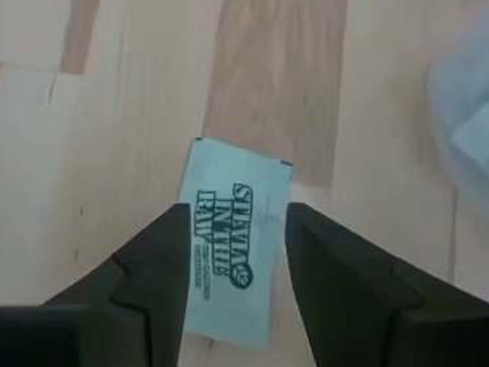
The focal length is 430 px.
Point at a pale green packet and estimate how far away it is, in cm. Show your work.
Pixel: (237, 182)
Edge pixels: (213, 337), (241, 148)
Apparent size = sqrt((241 - 213)**2 + (337 - 148)**2) = 191 px
Actual size ~ 6.1 cm
Depth = focal length * actual size / apparent size = 430 * 6.1 / 191 = 13.7 cm
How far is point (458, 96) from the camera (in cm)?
15.0
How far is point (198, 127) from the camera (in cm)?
15.2
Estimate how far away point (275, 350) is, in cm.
13.7
